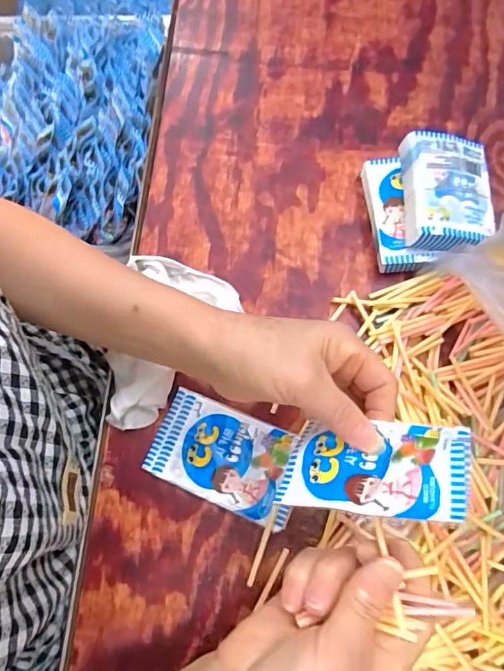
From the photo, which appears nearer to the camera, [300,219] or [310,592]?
[310,592]

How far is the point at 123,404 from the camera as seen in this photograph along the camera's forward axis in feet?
1.195

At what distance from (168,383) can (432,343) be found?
219 millimetres

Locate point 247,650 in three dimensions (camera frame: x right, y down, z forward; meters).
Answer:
(-0.002, 0.162, 0.245)

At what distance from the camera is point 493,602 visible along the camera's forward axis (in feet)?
1.075

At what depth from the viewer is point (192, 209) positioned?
44.6 cm

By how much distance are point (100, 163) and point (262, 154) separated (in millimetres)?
187

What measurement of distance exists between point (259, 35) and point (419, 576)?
524 millimetres

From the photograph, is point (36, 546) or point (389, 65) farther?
point (389, 65)

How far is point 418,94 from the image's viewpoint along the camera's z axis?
48.7 centimetres

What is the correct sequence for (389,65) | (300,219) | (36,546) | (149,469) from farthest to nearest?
(389,65) > (300,219) > (149,469) > (36,546)

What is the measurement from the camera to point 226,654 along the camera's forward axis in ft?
0.813

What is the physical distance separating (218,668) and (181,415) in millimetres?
178

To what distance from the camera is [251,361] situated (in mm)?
271

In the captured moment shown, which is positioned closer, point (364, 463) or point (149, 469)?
point (364, 463)

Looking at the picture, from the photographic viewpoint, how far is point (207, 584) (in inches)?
13.53

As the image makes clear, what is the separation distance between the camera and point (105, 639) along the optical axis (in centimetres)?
33.4

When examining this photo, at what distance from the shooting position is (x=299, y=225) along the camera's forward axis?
43.7cm

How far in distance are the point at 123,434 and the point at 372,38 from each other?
0.480 metres

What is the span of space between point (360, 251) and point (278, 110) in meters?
0.174

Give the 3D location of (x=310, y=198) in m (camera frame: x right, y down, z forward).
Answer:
(0.055, -0.129, 0.448)

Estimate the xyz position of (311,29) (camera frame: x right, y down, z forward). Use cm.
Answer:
(6.4, -33.0, 51.4)

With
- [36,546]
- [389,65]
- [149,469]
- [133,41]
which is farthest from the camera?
[133,41]
